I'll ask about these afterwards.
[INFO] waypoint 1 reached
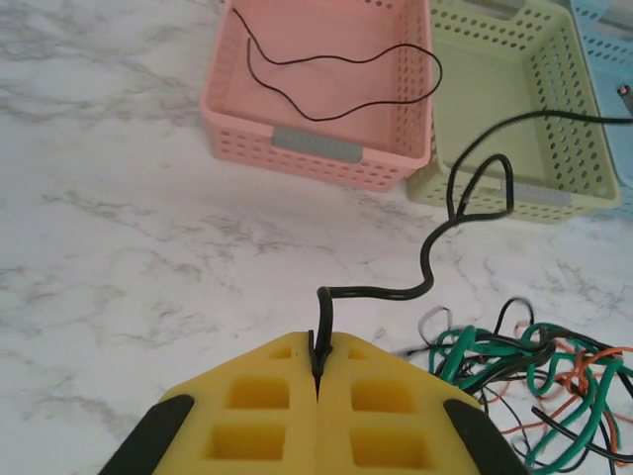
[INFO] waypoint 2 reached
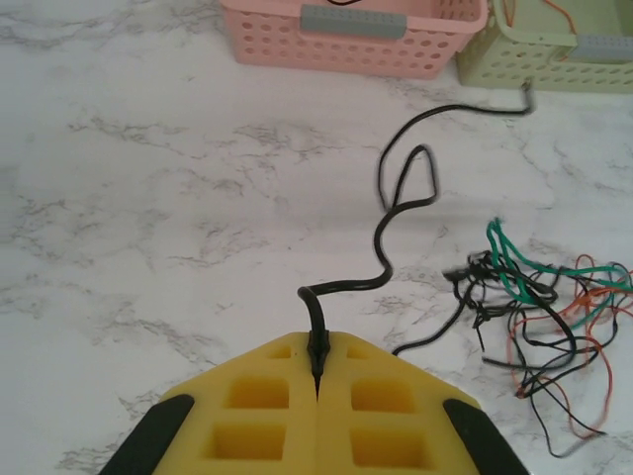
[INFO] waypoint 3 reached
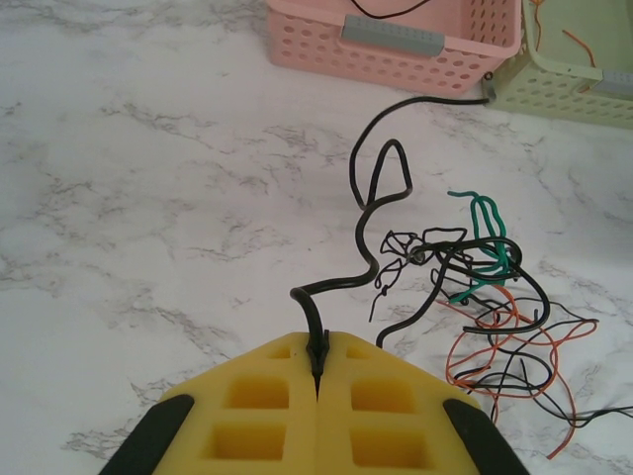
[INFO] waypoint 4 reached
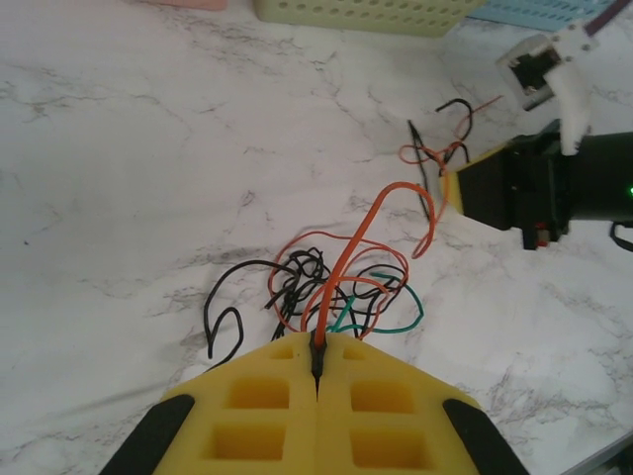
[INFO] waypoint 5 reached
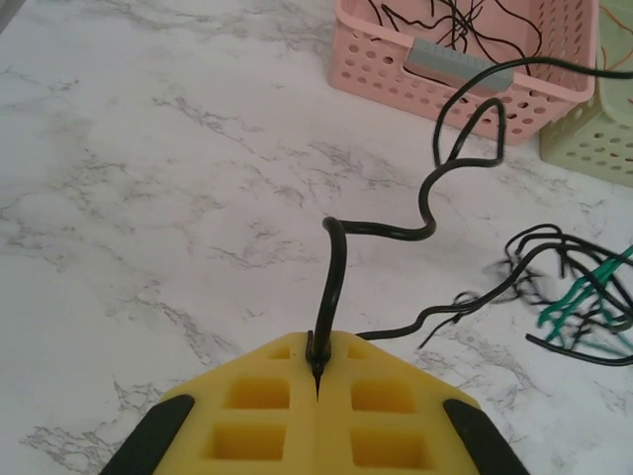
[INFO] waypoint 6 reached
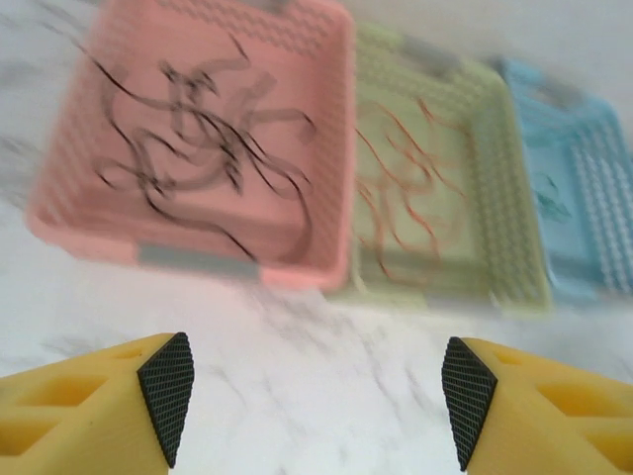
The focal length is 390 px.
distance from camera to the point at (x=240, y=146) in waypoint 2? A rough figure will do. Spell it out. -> thirty-four centimetres
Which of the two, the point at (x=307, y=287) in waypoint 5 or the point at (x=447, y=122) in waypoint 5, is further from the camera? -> the point at (x=447, y=122) in waypoint 5
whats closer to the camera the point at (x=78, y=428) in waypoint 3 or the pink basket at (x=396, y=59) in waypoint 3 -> the point at (x=78, y=428) in waypoint 3
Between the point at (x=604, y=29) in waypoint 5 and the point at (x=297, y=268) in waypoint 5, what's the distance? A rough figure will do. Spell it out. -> forty-seven centimetres
